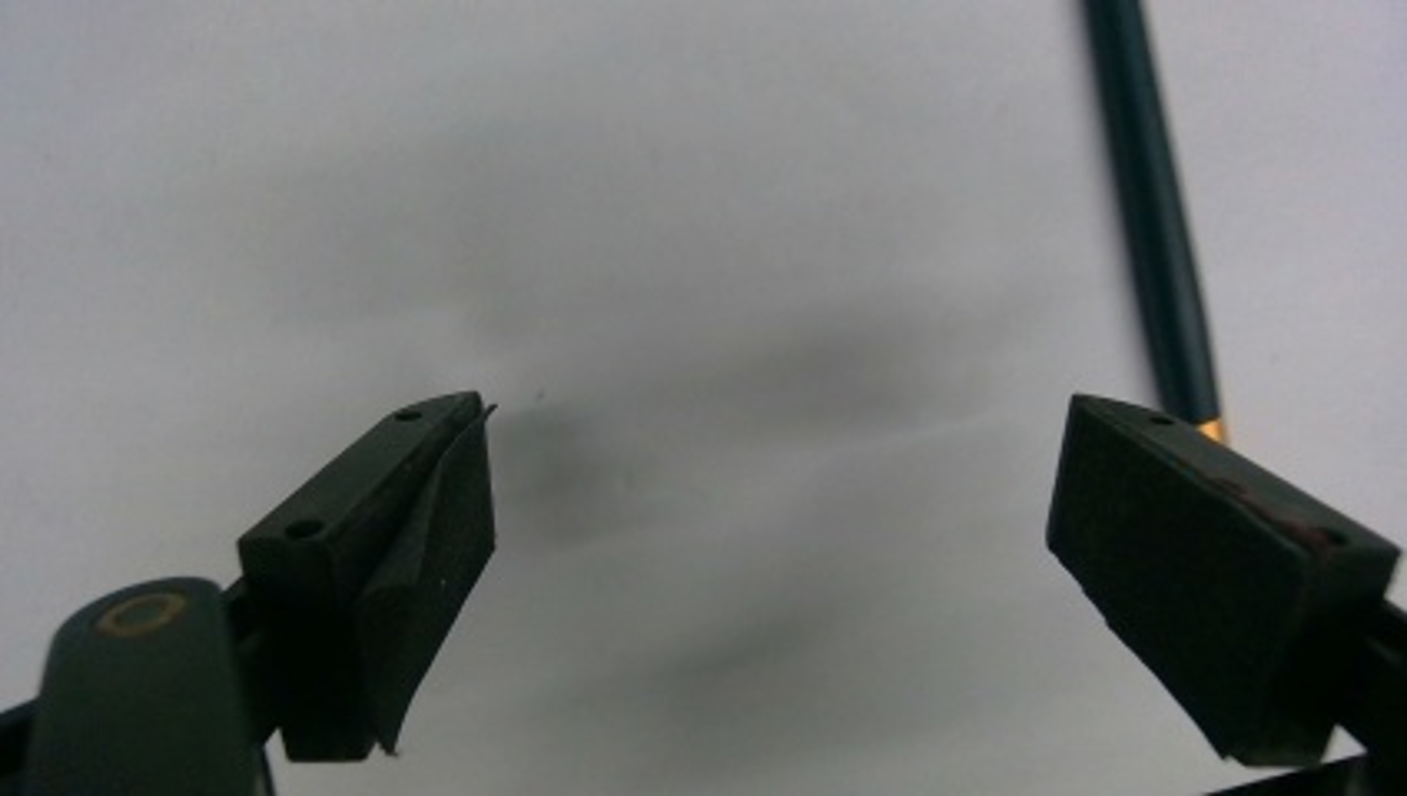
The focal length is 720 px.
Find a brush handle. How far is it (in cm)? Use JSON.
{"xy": [1153, 213], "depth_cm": 11.6}
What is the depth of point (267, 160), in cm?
10.1
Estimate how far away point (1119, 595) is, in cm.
8.3
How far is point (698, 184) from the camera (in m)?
0.109
